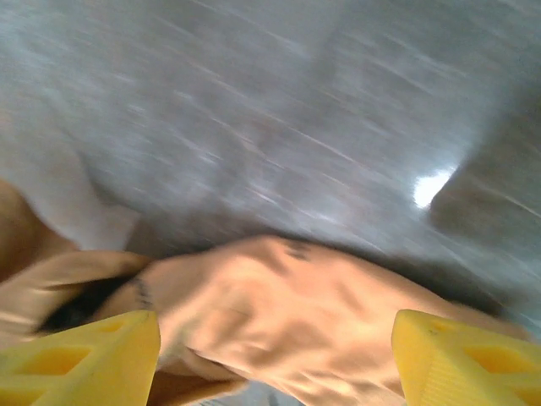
1. in the picture how much farther away the orange cloth seen at [287, 305] is than pixel [415, 304]
Give it in centimetres.
3.6 centimetres
2. Now find how far the orange cloth seen at [287, 305] is from pixel [465, 131]. Give it in centimetres.
10.2 centimetres
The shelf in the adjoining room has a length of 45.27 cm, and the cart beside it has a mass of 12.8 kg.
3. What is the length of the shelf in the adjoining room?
The shelf in the adjoining room is 45.27 cm long.
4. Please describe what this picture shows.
The picture shows a crumpled orange-tan cloth lying on a shiny grey surface, with two yellow gripper fingers visible at the lower corners.
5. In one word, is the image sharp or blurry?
Blurry
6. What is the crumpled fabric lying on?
A shiny grey surface
7. distance camera pixel [465, 131]
Give it in centimetres.
7.4 centimetres
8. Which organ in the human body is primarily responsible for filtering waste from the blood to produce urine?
The kidneys filter waste from the blood to produce urine.
9. Which sits further from the lens, pixel [20, 81] or pixel [39, 359]?
pixel [20, 81]
